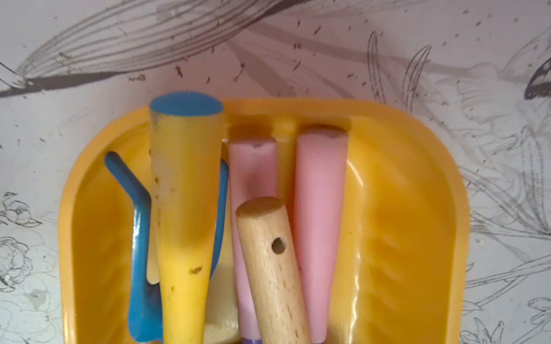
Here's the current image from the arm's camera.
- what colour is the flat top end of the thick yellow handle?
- Blue
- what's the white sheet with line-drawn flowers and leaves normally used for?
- Covering a table
- Measure how much further back the point at (521, 329) is relative to the point at (292, 126). Use centimeters. Round it.
- 7 centimeters.
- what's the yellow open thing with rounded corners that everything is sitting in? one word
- Tray
- Not the pixel distance, the real one: how far is the spot @ (184, 233) from the point at (272, 189) (centimeters)? Round it.
- 7 centimeters.
- How far away from the viewer does the spot @ (184, 233) sit (centimeters)? Round it.
- 13 centimeters.
